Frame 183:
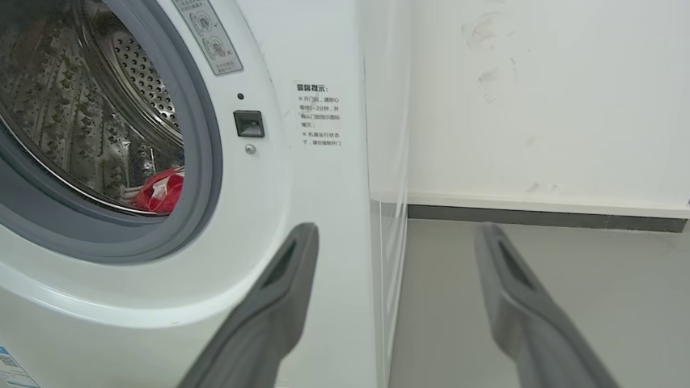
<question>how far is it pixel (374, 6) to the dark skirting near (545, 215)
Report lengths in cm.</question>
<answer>About 82 centimeters.</answer>
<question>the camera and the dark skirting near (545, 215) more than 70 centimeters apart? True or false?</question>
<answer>True.</answer>
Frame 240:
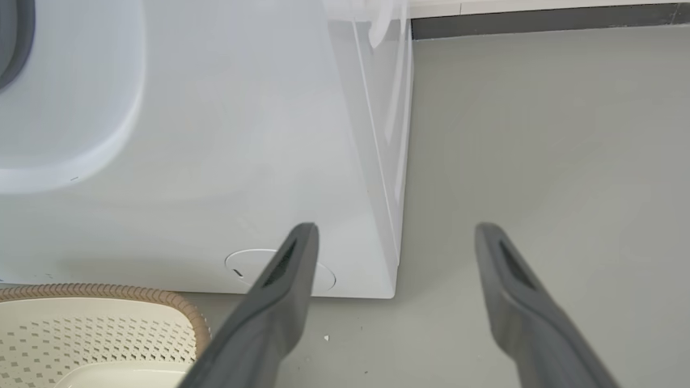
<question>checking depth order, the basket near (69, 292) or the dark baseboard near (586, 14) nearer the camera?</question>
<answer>The basket.</answer>
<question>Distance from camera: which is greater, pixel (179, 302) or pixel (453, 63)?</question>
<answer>Pixel (453, 63).</answer>
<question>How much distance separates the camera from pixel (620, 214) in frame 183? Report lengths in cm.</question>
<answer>About 89 centimeters.</answer>
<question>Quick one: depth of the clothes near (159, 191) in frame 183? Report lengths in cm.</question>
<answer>About 53 centimeters.</answer>
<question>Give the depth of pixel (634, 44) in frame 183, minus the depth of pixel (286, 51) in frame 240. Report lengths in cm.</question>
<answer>52 centimeters.</answer>
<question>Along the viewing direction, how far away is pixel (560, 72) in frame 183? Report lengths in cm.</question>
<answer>About 79 centimeters.</answer>
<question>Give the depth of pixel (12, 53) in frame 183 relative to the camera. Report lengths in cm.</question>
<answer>About 60 centimeters.</answer>
